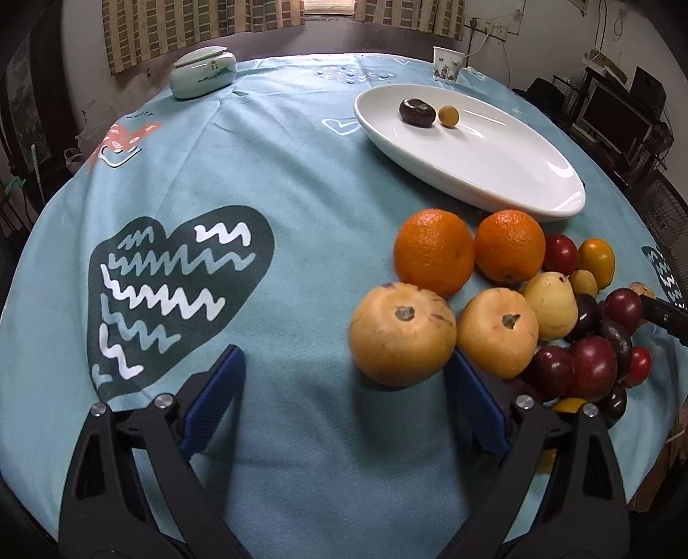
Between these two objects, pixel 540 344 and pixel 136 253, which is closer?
pixel 540 344

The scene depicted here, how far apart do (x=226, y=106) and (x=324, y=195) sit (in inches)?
10.26

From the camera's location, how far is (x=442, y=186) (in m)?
0.16

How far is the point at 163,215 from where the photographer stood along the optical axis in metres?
0.16

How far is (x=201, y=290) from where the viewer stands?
5.17 inches

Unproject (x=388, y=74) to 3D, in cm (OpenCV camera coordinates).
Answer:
(9.0, -39.7, 41.5)

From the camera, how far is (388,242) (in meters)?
0.16

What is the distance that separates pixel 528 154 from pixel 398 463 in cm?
34.6

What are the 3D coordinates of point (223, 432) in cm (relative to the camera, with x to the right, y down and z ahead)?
(-5.3, 7.0, 9.2)

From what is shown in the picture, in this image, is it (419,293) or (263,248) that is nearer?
(419,293)

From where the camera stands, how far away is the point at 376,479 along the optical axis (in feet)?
0.28

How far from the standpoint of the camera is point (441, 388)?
4.24 inches

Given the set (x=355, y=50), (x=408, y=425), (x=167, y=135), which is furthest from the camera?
(x=355, y=50)

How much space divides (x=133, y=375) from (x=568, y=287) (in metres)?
0.24

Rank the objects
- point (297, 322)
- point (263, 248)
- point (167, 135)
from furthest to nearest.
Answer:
point (167, 135), point (263, 248), point (297, 322)

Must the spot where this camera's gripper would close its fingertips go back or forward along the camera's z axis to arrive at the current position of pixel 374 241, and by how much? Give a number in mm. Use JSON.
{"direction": "forward", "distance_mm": 27}

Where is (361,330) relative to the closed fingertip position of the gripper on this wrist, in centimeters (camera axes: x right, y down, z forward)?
(0.7, -1.3, -3.1)

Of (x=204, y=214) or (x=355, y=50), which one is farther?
(x=355, y=50)

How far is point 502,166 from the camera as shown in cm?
22.1

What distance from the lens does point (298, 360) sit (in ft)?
0.37

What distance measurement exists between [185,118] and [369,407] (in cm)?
40.7

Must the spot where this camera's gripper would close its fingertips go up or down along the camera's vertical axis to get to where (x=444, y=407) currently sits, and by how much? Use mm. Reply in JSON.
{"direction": "down", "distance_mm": 26}

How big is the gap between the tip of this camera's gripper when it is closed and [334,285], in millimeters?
30

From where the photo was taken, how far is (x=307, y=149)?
21.6 centimetres

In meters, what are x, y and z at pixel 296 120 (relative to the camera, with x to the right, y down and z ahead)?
(-0.052, -0.170, 0.256)

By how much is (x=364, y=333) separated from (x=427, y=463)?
2.58 inches
